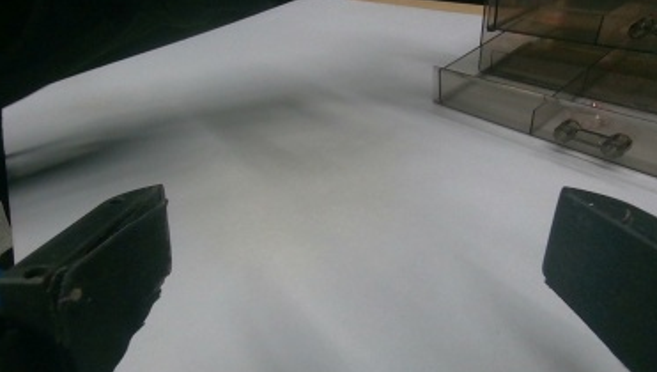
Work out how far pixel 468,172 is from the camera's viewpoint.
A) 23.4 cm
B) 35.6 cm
A) 23.4 cm
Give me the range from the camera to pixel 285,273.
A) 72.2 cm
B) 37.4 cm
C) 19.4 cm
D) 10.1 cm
C) 19.4 cm
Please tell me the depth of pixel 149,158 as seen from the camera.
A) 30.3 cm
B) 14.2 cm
A) 30.3 cm
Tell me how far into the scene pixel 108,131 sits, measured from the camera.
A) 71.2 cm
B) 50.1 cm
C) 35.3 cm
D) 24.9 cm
C) 35.3 cm
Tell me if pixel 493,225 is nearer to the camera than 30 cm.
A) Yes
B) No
A) Yes
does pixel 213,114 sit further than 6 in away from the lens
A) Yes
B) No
A) Yes
